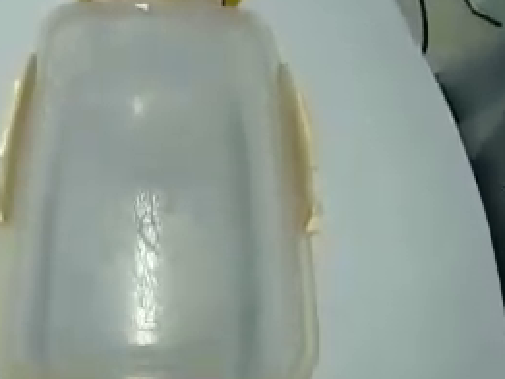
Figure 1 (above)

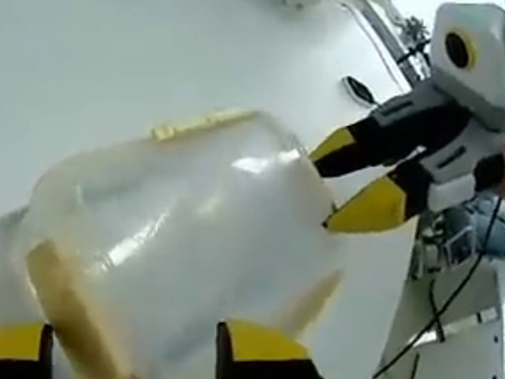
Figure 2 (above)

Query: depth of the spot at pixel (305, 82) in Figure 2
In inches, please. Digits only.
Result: 21.0
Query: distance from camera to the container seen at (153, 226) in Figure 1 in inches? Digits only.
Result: 7.2
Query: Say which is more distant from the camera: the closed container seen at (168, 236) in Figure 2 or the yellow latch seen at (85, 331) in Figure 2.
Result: closed container
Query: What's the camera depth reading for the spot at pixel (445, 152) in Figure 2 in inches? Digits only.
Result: 8.3
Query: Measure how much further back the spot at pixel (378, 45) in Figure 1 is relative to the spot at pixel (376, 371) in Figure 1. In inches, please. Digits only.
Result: 4.7
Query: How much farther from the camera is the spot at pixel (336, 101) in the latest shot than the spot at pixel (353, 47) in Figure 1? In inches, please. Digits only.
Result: 11.4
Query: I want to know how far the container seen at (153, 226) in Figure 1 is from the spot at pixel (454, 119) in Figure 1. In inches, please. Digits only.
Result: 11.3
